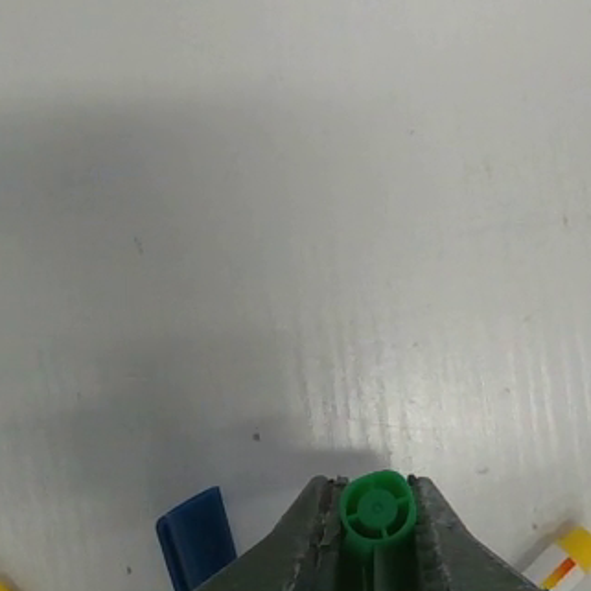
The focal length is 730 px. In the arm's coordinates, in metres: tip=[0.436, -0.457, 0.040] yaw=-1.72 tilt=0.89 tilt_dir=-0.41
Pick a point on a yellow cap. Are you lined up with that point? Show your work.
Yellow cap: pixel (580, 544)
Going straight down, the gripper lands at: (362, 484)
Offset right in the image ≈ 0.051 m
Offset up in the image ≈ -0.015 m
Image right, in the arm's axes = (cos(yaw), sin(yaw)) = (cos(-1.72), sin(-1.72)) = (-0.149, -0.989)
Image up, in the arm's axes = (-sin(yaw), cos(yaw)) = (0.989, -0.149)
Move = offset right × image right + offset up × image up = 0.051 × (-0.149, -0.989) + (-0.015) × (0.989, -0.149) = (-0.022, -0.048) m
New position = tip + move = (0.436, -0.457) + (-0.022, -0.048) = (0.414, -0.505) m
Length of the move = √((-0.022)² + (-0.048)²) = 0.053 m
Lined up (within 0.02 m)? 0.053 ≥ 0.02, so no
